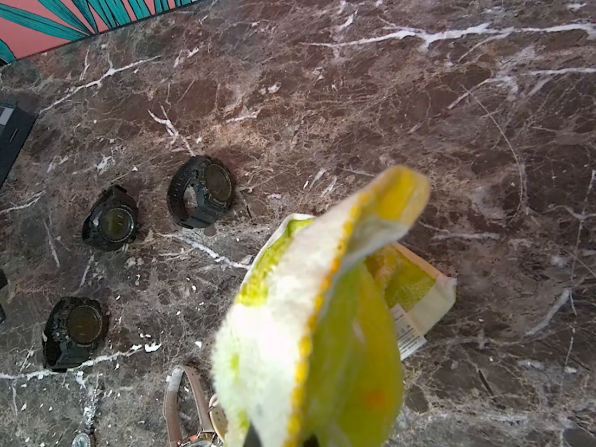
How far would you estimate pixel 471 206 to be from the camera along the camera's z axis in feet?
1.02

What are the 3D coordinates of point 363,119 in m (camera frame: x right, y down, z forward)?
(0.065, -0.098, 0.373)

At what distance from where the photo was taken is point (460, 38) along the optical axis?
0.36 metres

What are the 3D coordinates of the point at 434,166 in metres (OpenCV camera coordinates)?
(0.121, -0.047, 0.333)

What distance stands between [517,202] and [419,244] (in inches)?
3.15

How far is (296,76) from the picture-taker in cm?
42.1

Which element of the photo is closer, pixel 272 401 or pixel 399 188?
pixel 272 401

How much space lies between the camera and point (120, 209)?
407 millimetres

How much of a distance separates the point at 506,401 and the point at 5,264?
62.0cm

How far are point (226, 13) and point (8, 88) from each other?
0.49 meters

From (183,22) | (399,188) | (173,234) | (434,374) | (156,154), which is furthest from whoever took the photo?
(183,22)

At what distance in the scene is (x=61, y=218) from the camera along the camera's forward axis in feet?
1.60

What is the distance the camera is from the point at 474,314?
287 mm

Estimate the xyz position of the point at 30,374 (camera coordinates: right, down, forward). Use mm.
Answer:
(-322, 169, 419)

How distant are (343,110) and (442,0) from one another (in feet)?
0.48

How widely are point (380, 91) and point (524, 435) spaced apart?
29.2 cm

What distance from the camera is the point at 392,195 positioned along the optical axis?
105mm

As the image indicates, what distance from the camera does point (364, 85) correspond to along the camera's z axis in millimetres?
385

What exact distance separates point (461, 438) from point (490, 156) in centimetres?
20.6

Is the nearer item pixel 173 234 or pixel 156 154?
pixel 173 234

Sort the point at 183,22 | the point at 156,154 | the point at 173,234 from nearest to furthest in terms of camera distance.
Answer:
the point at 173,234 < the point at 156,154 < the point at 183,22

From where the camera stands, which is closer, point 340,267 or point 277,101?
point 340,267

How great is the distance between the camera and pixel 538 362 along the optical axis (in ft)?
0.87
